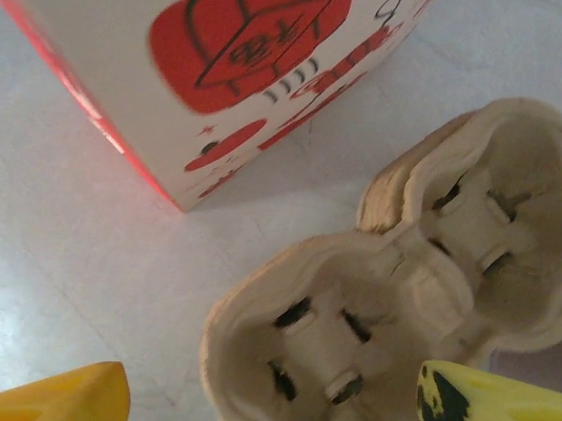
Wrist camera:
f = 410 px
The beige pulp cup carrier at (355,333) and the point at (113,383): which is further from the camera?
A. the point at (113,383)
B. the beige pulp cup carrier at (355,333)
B. the beige pulp cup carrier at (355,333)
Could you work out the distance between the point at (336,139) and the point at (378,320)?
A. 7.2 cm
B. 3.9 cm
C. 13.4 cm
C. 13.4 cm
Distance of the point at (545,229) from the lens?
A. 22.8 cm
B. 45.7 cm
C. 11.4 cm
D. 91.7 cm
A. 22.8 cm
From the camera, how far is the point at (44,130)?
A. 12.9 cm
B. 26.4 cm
B. 26.4 cm
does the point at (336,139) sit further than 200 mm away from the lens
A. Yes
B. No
A. Yes
